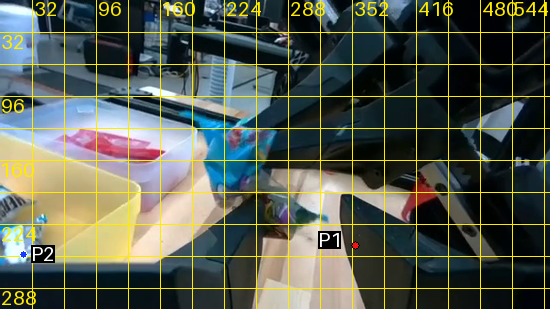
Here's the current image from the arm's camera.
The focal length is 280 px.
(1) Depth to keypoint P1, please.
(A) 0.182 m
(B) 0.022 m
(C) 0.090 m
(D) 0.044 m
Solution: C
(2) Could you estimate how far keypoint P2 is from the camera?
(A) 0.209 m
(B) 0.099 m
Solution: A
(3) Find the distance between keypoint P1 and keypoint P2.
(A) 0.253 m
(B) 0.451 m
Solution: A
